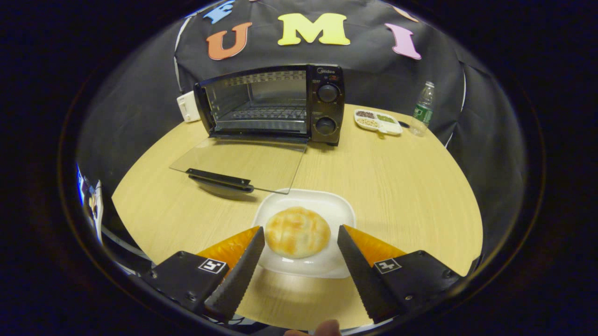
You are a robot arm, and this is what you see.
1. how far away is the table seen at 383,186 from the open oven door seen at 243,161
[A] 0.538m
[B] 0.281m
B
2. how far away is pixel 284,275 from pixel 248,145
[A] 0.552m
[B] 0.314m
B
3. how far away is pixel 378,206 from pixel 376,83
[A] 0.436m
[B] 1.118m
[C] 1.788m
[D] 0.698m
D
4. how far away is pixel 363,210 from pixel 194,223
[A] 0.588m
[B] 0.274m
B
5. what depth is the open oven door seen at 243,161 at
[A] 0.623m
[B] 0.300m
B
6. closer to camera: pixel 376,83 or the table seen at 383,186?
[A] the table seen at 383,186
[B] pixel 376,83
A
